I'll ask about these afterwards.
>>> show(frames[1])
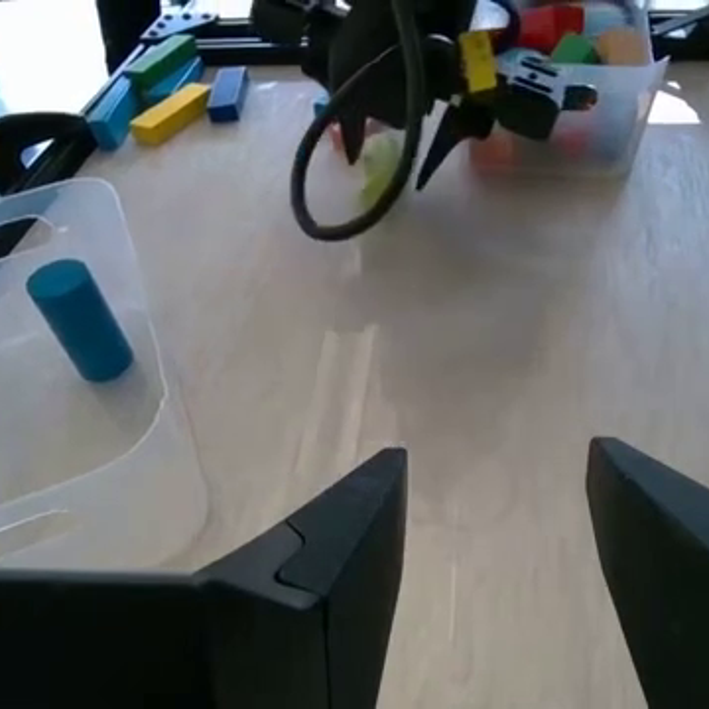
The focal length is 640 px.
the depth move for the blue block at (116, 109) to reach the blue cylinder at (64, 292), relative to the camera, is closer
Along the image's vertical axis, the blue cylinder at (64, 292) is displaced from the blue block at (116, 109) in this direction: down.
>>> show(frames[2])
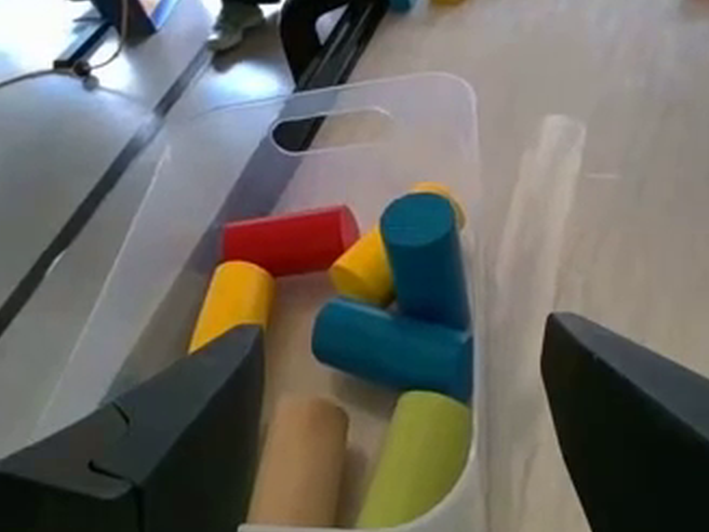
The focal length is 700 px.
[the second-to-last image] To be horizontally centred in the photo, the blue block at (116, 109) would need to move right.
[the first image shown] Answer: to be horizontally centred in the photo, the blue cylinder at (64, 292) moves right.
